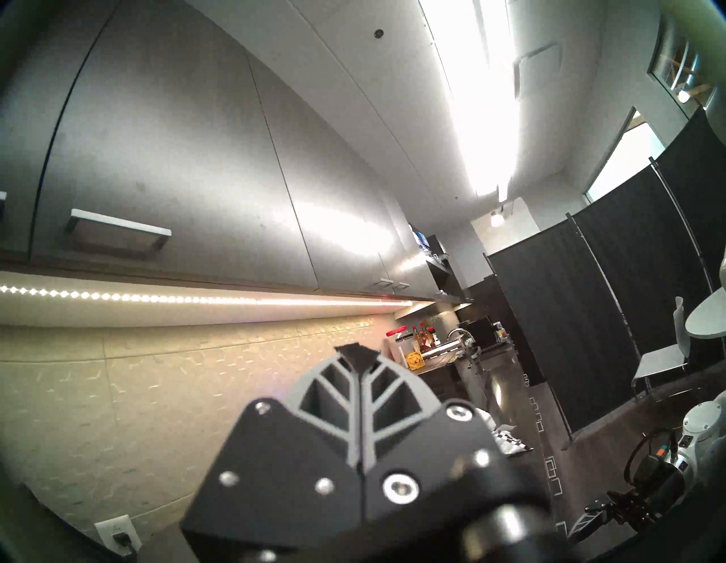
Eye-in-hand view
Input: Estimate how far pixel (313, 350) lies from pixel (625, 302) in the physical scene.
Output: Looks like 299.0 cm.
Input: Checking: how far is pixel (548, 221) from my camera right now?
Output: I'd say 522.8 cm.
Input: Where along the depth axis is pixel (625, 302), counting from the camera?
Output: That's 225.1 cm.
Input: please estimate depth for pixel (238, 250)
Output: About 42.2 cm from the camera.
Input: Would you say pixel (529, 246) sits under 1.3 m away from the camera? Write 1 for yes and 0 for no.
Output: 0
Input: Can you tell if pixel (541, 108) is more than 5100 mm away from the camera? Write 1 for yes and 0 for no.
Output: 0
